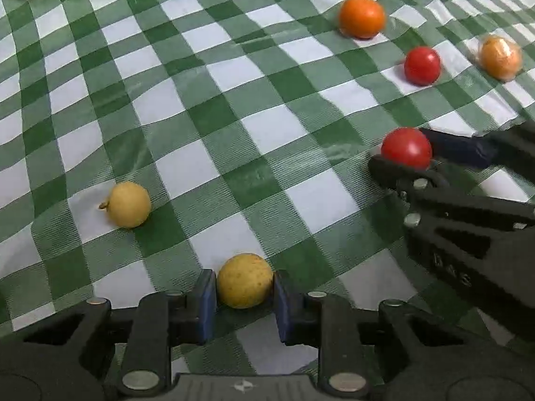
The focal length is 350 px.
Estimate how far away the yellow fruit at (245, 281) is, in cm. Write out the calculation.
Physical size ~ 2.3 cm
Opposite edges: (245, 253), (245, 308)
Apparent size = 308 - 253 = 55 px
Depth = focal length * physical size / apparent size = 350 * 2.3 / 55 = 14.6 cm
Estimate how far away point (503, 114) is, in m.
0.22
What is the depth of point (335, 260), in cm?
17.4
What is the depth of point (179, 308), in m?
0.10
